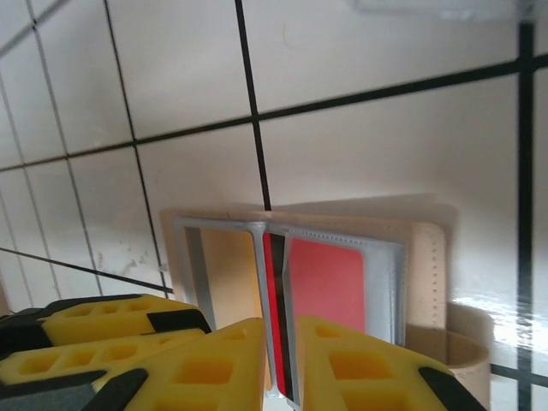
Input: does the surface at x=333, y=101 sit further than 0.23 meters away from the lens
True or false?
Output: False
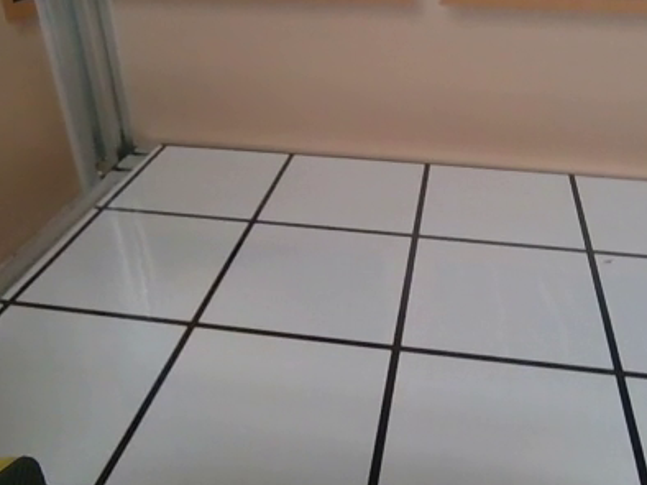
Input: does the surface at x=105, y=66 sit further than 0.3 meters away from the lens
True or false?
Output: True
